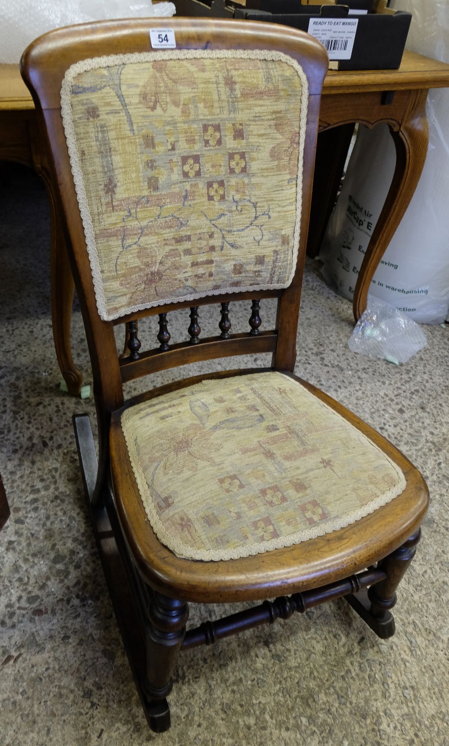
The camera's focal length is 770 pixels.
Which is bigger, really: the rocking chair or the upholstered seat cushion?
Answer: When sizing up the rocking chair and the upholstered seat cushion, the larger one is the rocking chair.
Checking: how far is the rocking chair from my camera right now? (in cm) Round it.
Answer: The rocking chair sits 113 centimeters from the camera.
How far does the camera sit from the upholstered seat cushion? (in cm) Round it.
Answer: The upholstered seat cushion appears at a camera distance of 108 centimeters.
